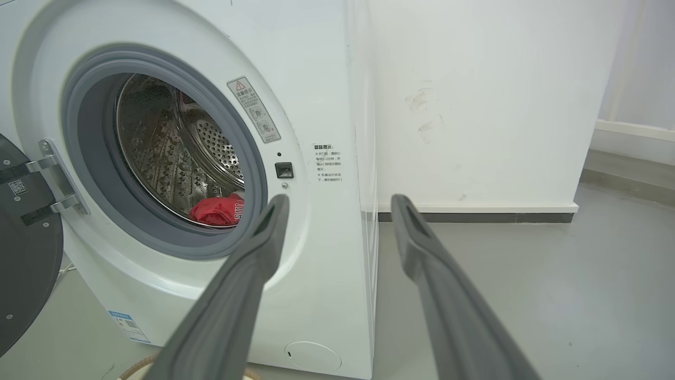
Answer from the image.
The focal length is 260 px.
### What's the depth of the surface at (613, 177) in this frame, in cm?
108.2cm

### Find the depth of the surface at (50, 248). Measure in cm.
41.4cm

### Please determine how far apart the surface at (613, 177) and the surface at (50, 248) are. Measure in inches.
72.3in

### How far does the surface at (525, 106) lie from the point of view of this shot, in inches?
30.6in

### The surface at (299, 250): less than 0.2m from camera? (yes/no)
No

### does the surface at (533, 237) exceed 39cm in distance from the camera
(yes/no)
Yes

